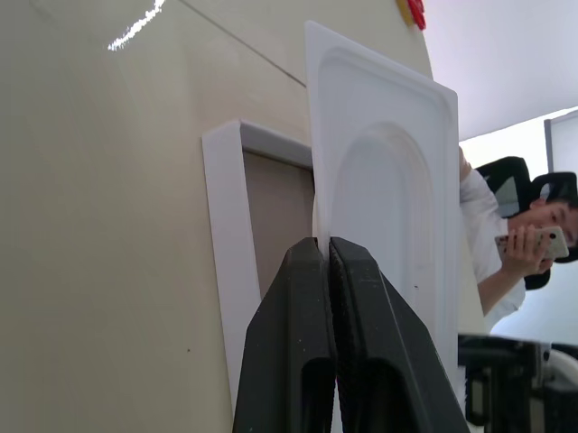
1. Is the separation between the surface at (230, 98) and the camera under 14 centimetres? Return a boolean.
False
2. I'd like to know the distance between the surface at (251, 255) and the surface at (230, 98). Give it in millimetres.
83 millimetres.
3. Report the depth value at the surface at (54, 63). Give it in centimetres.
11.2 centimetres.
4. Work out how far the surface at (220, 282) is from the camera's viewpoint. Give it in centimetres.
14.5 centimetres.
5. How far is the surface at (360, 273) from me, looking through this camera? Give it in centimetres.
7.4 centimetres.
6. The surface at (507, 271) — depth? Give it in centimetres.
90.7 centimetres.
